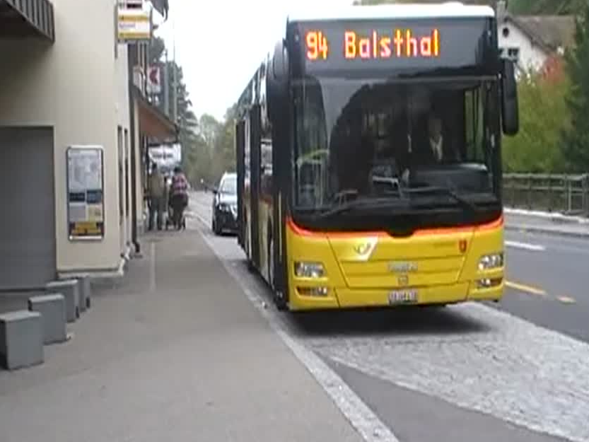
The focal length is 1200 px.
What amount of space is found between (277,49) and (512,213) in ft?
117

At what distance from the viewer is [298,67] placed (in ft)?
40.8

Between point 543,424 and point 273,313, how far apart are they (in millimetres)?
7195

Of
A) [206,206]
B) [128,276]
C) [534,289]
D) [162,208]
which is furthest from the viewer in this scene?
[206,206]

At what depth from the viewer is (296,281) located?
1248 cm

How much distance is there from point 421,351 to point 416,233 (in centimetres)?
135

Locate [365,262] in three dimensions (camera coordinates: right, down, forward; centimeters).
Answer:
(73, 43, 1238)

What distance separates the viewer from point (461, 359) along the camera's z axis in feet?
36.5

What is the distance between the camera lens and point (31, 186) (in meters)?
18.7

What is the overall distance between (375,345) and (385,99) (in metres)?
2.55

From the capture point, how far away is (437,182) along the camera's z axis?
1247 cm

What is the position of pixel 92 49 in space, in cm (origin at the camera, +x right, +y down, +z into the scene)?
(-312, -265, 1863)

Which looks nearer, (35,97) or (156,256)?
(35,97)

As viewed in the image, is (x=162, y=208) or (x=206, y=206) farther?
(x=206, y=206)

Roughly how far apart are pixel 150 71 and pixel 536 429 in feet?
132

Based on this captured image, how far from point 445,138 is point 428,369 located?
2.91 metres

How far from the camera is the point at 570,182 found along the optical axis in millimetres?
41472

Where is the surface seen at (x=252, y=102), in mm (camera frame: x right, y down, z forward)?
(-613, -1736, 17678)

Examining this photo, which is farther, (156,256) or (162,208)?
(162,208)

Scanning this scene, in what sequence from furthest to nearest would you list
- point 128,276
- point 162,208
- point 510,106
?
point 162,208
point 128,276
point 510,106

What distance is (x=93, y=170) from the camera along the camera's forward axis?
18630mm

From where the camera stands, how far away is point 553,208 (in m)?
44.2

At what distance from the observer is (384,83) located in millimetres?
12503
